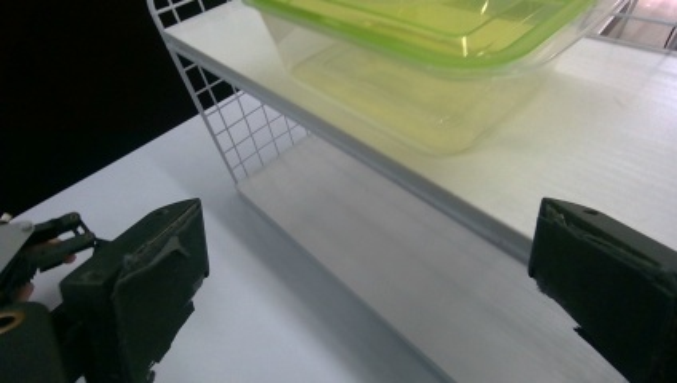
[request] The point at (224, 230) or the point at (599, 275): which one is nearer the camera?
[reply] the point at (599, 275)
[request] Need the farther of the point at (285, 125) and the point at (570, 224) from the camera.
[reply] the point at (285, 125)
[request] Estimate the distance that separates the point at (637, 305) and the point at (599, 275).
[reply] 0.8 cm
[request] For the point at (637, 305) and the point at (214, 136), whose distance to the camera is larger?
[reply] the point at (214, 136)
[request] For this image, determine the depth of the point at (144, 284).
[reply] 6.5 cm
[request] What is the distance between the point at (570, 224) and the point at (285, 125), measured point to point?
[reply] 45.7 cm
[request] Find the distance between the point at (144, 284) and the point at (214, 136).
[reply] 32.6 cm
